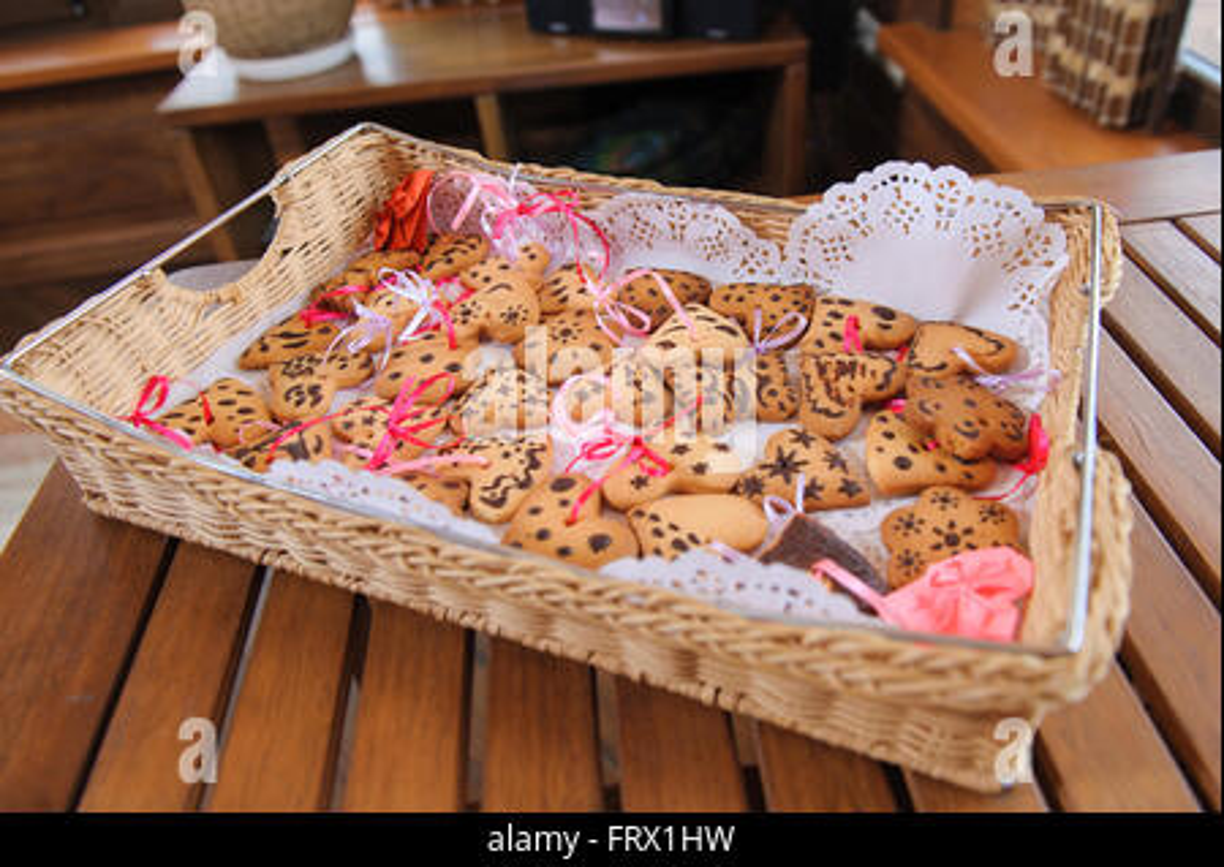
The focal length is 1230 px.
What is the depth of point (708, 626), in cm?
45.2
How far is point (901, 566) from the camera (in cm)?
52.9
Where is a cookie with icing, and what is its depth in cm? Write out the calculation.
Location: (567, 525)
Endpoints: (515, 512), (635, 542)
Size in the image = √((635 − 515)² + (542 − 512)²) = 124 px
Physical size ≈ 5.5 cm
Depth = focal length × physical size ÷ size in the image = 1230 × 5.5 ÷ 124 = 54.6 cm
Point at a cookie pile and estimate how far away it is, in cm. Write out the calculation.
Location: (632, 392)
Endpoints: (175, 409), (1024, 449)
Size in the image = √((1024 − 175)² + (449 − 409)²) = 850 px
Physical size ≈ 43.1 cm
Depth = focal length × physical size ÷ size in the image = 1230 × 43.1 ÷ 850 = 62.4 cm
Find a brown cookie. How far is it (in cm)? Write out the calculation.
Location: (684, 474)
Endpoints: (605, 490), (738, 457)
Size in the image = √((738 − 605)² + (490 − 457)²) = 137 px
Physical size ≈ 6.5 cm
Depth = focal length × physical size ÷ size in the image = 1230 × 6.5 ÷ 137 = 58.4 cm
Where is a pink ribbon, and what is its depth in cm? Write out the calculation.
Location: (953, 596)
Endpoints: (814, 574), (1032, 588)
Size in the image = √((1032 − 814)² + (588 − 574)²) = 218 px
Physical size ≈ 8.8 cm
Depth = focal length × physical size ÷ size in the image = 1230 × 8.8 ÷ 218 = 49.7 cm
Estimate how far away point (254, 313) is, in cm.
71.4
